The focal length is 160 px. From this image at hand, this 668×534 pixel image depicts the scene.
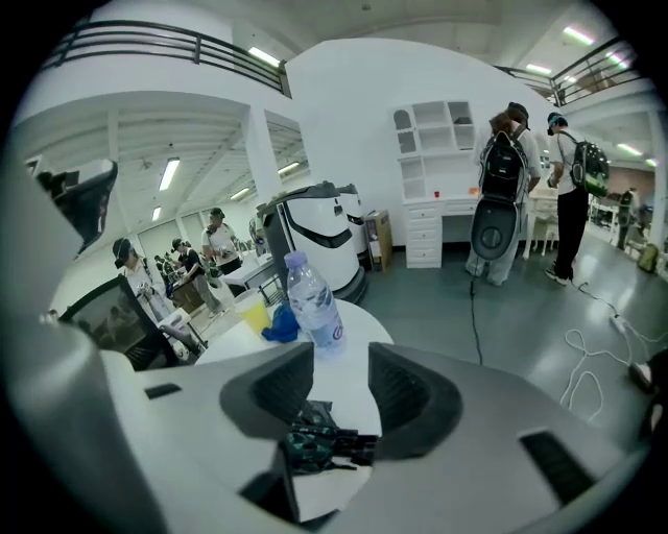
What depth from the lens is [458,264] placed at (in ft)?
5.179

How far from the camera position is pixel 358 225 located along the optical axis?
71.89 inches

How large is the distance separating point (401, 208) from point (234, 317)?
9.707 feet

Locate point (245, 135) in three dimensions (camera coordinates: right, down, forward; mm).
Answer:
(-1121, -1539, 1375)

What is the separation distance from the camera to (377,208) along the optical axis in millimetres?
2089

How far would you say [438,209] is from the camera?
136.4 centimetres

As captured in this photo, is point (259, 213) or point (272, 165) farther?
point (272, 165)

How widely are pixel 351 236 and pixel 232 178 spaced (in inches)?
178.25

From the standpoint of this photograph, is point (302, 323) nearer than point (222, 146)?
Yes

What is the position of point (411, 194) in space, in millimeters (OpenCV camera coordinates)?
(869, -861, 1732)

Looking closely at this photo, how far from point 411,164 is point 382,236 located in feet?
3.090

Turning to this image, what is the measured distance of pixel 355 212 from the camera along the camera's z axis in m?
1.794

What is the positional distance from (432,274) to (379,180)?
1356 millimetres

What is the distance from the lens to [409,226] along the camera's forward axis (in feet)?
5.152

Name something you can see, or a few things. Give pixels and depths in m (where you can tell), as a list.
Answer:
- tabletop (338,385): 0.213 m
- umbrella (318,443)

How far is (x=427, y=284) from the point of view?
1.436m

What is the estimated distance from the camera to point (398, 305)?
1294 mm

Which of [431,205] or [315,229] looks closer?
[315,229]
